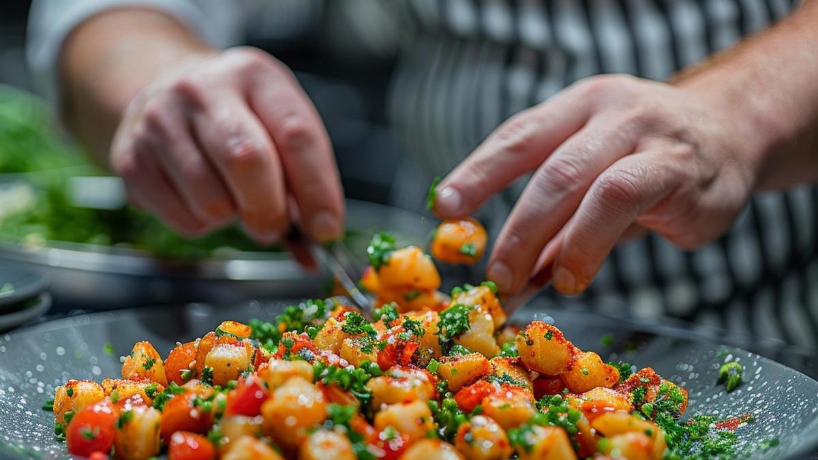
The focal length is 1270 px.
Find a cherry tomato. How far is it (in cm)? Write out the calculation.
Location: (91, 430)
Endpoints: (73, 453), (110, 404)
Size in pixels = sqrt((110 - 73)^2 + (453 - 404)^2) = 61 px
Real size: about 2.5 cm
Distance from the camera = focal length * real size / size in pixels = 1270 * 2.5 / 61 = 52.0 cm
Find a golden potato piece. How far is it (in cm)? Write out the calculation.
Location: (293, 411)
Endpoints: (232, 449), (313, 385)
Size in pixels = sqrt((313 - 232)^2 + (449 - 385)^2) = 103 px
Real size: about 4.2 cm
Distance from the camera = focal length * real size / size in pixels = 1270 * 4.2 / 103 = 51.8 cm
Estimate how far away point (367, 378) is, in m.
0.55
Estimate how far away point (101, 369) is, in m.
0.63
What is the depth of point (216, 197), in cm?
74.6
